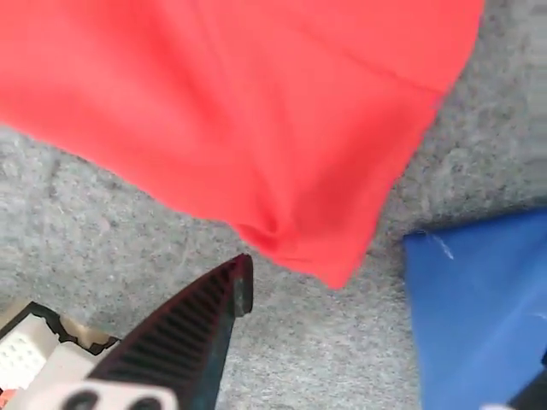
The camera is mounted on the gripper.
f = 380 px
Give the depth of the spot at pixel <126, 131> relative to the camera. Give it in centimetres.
Roughly 15.6 centimetres
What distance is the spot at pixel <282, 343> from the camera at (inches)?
Roughly 8.9 inches
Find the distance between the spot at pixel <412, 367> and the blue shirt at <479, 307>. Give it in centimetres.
Roughly 7.7 centimetres
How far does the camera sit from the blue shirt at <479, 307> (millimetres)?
Roughly 169 millimetres
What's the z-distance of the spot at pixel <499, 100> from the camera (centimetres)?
Roughly 14.7 centimetres
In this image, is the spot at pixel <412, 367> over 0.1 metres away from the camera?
Yes
